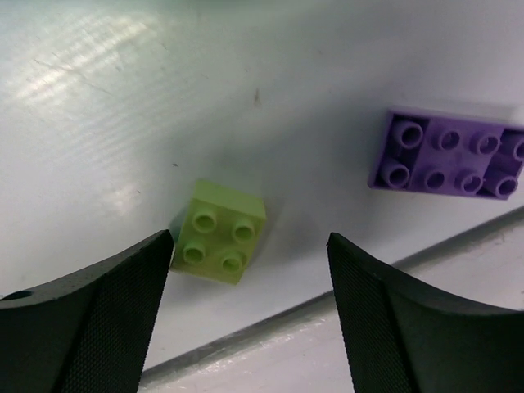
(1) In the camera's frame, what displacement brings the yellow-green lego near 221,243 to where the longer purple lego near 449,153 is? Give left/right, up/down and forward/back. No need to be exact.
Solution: Right: 9 centimeters / up: 4 centimeters / back: 1 centimeter.
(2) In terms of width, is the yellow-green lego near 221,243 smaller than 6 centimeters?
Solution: Yes.
